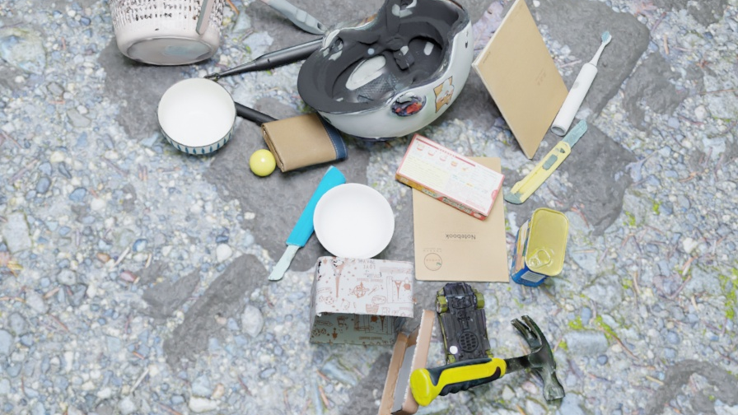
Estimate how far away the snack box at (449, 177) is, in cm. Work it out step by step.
Edges: (404, 154), (496, 197)
Actual size ≈ 16.0 cm
Apparent size = √((496 - 404)² + (197 - 154)²) = 102 px
Focal length ≈ 760 px
Depth = focal length · actual size / apparent size = 760 · 16.0 / 102 = 119.2 cm
